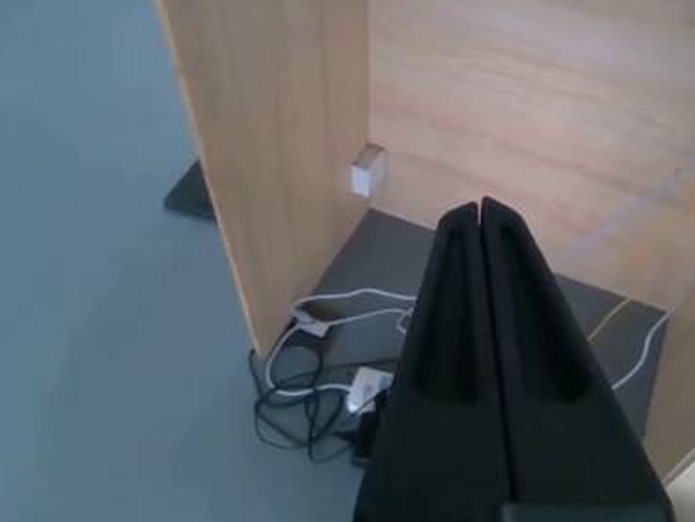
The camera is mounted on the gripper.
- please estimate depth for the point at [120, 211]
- 145.6 centimeters from the camera.
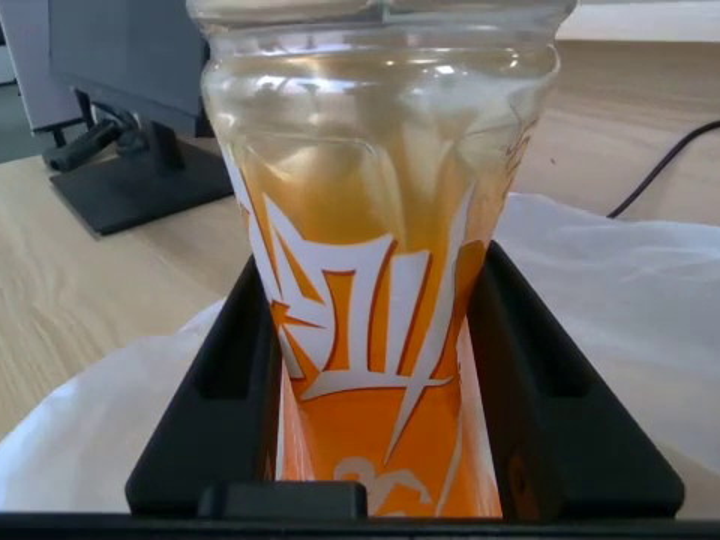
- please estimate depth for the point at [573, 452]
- 7.2 centimeters from the camera.
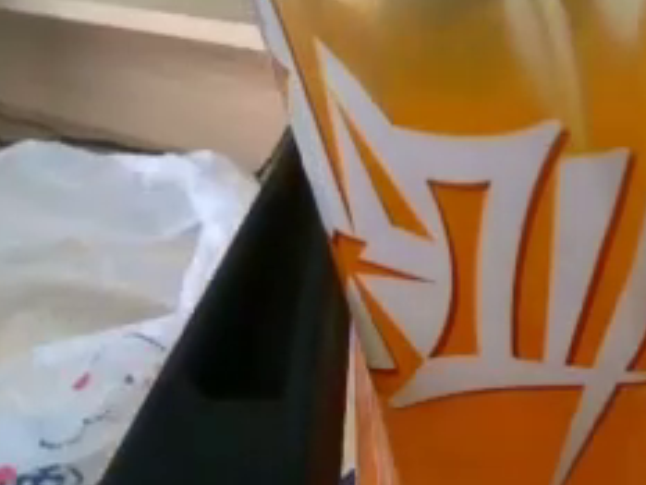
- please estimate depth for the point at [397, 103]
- 8.3 centimeters from the camera.
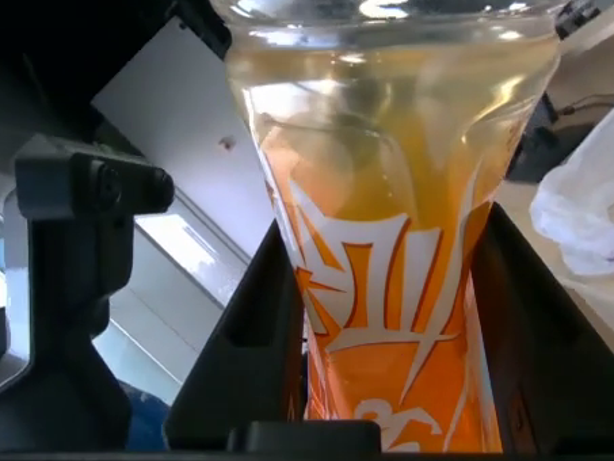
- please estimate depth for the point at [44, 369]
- 19.4 centimeters from the camera.
